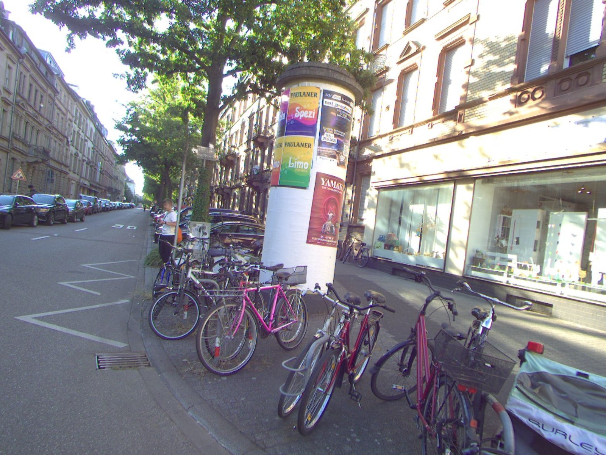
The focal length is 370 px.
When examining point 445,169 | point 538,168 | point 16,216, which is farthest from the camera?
point 16,216

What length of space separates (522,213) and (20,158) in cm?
4106

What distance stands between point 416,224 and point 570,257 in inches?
210

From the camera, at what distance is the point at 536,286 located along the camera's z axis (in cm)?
854

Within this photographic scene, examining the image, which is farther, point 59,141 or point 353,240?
point 59,141

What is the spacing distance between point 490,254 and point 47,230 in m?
18.6

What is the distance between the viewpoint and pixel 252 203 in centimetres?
3555

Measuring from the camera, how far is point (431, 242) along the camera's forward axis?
1282 cm

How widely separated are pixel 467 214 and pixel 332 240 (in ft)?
18.9

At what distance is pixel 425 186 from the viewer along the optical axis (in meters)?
13.2

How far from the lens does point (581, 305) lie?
7550mm

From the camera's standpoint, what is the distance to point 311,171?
6.46 meters

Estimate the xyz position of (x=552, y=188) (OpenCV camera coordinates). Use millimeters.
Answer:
(7484, -1119, 11039)

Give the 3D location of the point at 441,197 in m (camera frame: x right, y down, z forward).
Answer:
(4.68, -0.97, 12.47)

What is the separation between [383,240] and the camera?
14.9 meters

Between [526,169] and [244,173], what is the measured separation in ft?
106

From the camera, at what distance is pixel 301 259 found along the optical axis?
647 centimetres

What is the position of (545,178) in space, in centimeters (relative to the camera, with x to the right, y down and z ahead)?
(652, -126, 988)

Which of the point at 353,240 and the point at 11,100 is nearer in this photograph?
the point at 353,240

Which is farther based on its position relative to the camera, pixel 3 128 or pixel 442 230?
pixel 3 128

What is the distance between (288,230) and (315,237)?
0.48 metres

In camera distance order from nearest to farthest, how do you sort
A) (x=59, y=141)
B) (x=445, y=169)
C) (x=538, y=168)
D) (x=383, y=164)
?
(x=538, y=168), (x=445, y=169), (x=383, y=164), (x=59, y=141)

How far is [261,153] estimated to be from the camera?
33721 millimetres
